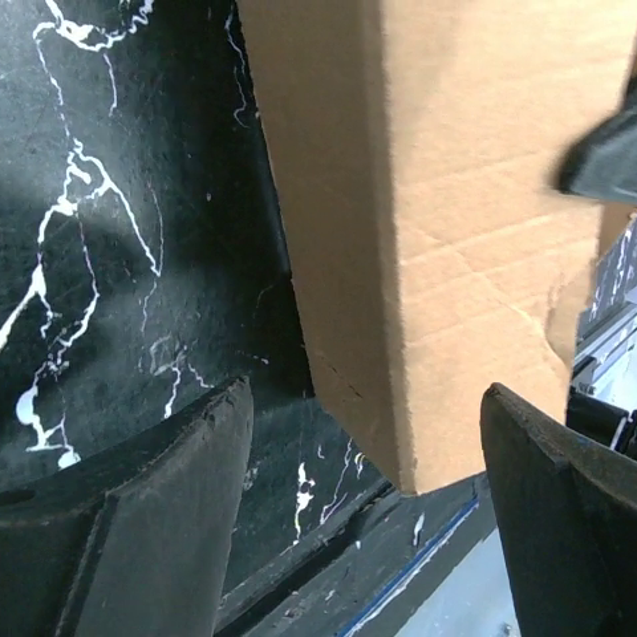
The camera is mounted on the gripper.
Query: Where does the cardboard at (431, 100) sit laterally compared with the fingertips, in inches?
Result: right: 0.6
Query: From where this photo was taken, how far away is the cardboard, in inches? Digits only.
Result: 4.7
